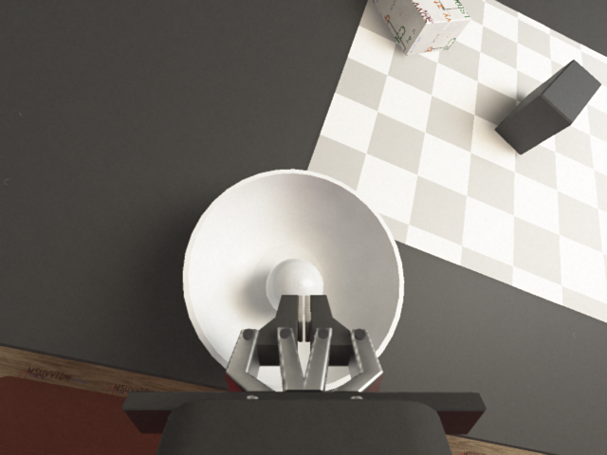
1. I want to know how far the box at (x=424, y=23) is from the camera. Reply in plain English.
Maybe 12.3in.
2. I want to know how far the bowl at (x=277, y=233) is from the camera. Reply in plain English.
Maybe 9.2in.
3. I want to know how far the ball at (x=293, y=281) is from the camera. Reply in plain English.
Maybe 7.3in.
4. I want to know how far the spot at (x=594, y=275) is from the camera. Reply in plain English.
Maybe 11.9in.
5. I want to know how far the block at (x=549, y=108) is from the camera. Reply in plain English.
Maybe 11.4in.
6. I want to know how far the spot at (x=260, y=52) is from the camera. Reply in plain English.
Maybe 11.7in.
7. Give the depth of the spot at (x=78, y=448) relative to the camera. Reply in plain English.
Estimated at 16.9in.
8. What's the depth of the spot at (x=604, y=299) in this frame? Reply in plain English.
It's roughly 11.7in from the lens.
